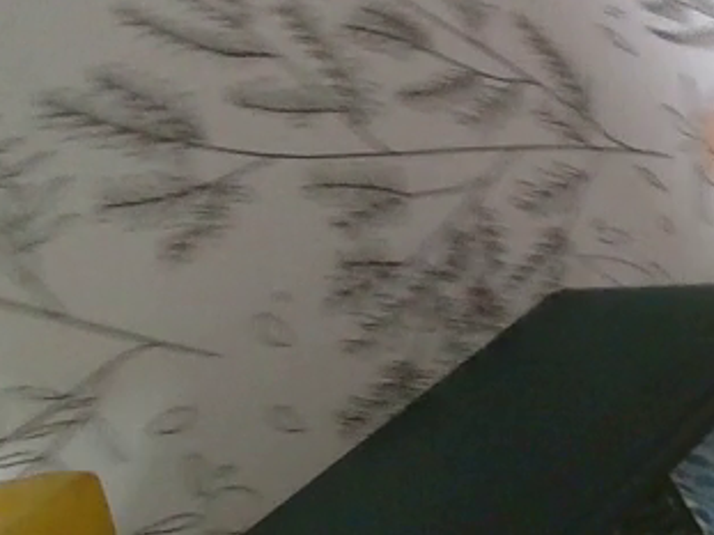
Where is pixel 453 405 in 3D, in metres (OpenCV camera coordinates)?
(0.016, 0.023, 0.151)

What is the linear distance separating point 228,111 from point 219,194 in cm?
1.4

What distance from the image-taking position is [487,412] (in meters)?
0.139

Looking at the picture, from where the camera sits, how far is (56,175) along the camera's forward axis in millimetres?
147

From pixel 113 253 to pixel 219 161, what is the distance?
0.022 metres

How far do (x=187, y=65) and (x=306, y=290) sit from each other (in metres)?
0.043

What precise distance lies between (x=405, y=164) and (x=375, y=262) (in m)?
0.019

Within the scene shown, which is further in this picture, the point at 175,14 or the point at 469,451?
the point at 175,14

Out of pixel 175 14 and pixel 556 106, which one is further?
pixel 556 106

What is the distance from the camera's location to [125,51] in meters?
0.151

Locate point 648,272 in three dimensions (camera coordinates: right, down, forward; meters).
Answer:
(0.061, 0.001, 0.182)

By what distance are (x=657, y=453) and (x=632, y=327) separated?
0.127ft

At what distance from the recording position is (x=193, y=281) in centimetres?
15.4

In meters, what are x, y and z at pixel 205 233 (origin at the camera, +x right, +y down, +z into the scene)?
(-0.025, -0.006, 0.154)

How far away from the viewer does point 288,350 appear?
0.519 ft

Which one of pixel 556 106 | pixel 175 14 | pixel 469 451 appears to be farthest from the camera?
pixel 556 106

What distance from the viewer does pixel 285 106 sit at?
15.9 centimetres

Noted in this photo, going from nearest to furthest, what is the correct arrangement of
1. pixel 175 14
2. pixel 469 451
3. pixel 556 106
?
pixel 469 451
pixel 175 14
pixel 556 106

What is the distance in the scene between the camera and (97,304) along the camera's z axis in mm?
149

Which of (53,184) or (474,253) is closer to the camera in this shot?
(53,184)

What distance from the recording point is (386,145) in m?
0.165

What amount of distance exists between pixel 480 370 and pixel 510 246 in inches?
1.07

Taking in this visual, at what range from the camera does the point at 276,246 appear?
0.519 ft
